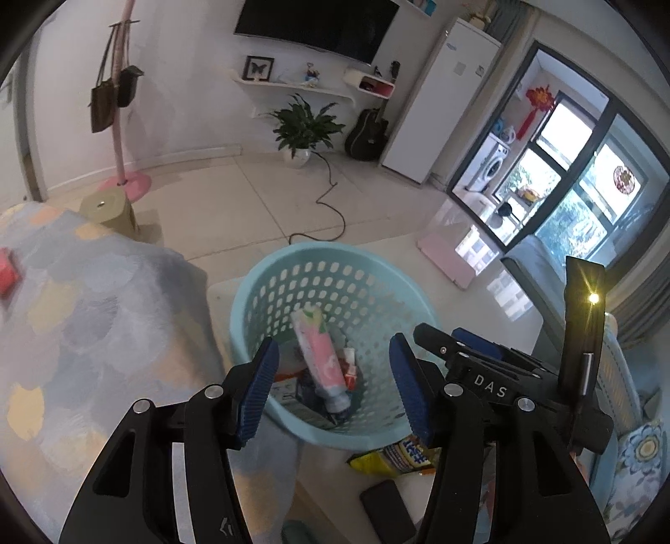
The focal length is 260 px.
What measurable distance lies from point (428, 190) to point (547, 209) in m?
1.214

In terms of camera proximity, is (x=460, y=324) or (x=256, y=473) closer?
(x=256, y=473)

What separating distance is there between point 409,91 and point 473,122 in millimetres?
665

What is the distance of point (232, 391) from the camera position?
7.7 cm

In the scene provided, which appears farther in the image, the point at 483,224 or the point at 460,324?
the point at 483,224

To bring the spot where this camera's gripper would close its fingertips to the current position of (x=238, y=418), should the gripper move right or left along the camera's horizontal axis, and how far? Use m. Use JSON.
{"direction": "left", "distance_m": 0.029}

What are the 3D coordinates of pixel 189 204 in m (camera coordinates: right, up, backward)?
(-0.775, 0.387, -1.179)

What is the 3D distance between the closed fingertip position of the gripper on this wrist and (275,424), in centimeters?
11.1

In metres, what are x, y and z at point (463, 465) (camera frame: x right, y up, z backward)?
(0.032, -0.047, -0.045)

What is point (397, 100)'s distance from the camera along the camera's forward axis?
6.255ft

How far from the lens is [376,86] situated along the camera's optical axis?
1.587m

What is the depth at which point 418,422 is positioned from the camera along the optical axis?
0.233 ft

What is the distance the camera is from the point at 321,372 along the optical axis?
0.356 meters

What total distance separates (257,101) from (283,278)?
1.615 m

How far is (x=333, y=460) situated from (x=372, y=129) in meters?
2.288

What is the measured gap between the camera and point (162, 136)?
1163mm

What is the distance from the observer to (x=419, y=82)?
165.9cm

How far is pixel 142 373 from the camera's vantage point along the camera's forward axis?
4.62 inches

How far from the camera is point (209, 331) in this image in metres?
0.194

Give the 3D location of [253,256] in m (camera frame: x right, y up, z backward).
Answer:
(-0.364, 0.091, -1.121)

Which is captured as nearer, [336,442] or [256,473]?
[256,473]

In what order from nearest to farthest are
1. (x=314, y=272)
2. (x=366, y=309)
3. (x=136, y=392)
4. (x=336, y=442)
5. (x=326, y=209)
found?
(x=136, y=392) → (x=336, y=442) → (x=314, y=272) → (x=366, y=309) → (x=326, y=209)

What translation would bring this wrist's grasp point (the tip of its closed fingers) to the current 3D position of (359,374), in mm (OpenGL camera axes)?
(45, -141, -310)

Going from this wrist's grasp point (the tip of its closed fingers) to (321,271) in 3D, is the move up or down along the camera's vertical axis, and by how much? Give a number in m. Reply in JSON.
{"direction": "up", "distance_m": 0.042}

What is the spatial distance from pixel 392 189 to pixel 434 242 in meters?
1.230

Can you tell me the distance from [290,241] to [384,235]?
61.4 centimetres

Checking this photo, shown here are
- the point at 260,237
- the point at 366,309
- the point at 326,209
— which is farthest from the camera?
the point at 326,209
